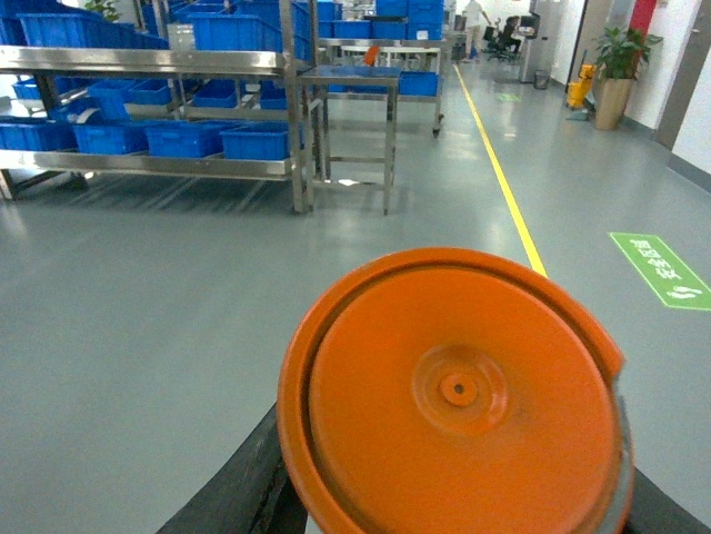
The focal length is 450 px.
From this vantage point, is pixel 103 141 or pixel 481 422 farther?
pixel 103 141

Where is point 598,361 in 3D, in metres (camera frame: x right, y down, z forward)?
(0.035, 0.012, 0.066)

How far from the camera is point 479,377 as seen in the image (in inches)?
2.61

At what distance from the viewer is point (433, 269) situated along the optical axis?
6.8 centimetres

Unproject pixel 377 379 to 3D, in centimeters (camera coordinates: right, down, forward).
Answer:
(0.2, 1.5, 6.6)

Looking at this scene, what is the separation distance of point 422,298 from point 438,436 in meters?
0.020

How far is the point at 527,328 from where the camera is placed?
6.7 cm

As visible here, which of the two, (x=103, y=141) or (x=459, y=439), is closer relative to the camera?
(x=459, y=439)

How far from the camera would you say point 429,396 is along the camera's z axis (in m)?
0.066

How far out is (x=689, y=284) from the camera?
207.1 cm

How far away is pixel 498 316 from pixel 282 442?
37mm

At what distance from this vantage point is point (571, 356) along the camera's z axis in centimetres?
6.6

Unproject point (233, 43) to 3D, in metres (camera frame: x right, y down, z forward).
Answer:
(-0.629, -1.128, 2.144)

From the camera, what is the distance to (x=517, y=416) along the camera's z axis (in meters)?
0.065

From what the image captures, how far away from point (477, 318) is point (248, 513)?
0.043 meters

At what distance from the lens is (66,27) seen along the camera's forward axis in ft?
7.196

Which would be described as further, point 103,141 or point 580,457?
point 103,141

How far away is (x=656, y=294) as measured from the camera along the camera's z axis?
198.9 centimetres

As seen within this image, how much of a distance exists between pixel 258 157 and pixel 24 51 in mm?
1251

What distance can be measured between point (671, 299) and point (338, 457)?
232.7 cm
